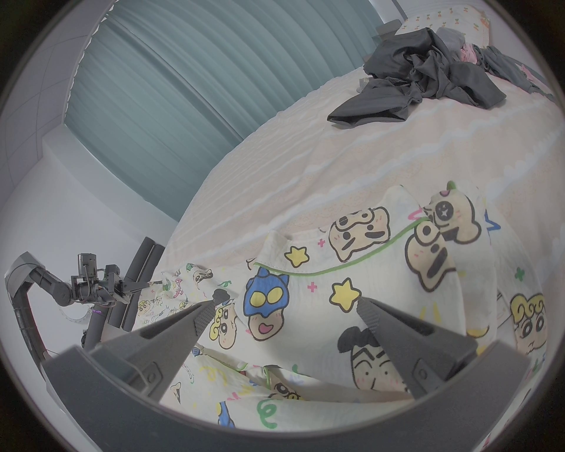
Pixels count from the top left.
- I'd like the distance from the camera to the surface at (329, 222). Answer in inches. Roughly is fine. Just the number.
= 6
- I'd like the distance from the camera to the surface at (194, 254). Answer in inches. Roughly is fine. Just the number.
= 13
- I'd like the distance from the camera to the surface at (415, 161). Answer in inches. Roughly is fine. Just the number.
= 4
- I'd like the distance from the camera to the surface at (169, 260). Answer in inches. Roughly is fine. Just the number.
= 19
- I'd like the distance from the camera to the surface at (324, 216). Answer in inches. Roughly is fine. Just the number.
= 6
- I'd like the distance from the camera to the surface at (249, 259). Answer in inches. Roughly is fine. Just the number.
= 7
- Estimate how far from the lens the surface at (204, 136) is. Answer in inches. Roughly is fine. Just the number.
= 49
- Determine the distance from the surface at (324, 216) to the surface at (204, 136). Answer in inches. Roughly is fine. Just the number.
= 63
